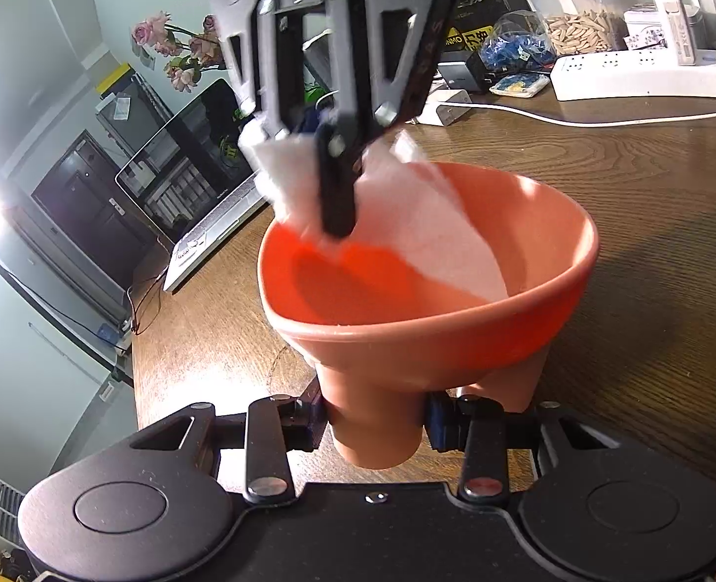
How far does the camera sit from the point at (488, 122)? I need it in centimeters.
36.2 cm
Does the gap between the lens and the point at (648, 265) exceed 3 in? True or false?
true
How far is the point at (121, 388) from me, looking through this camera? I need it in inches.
97.7 in
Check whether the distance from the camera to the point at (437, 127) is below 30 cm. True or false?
false
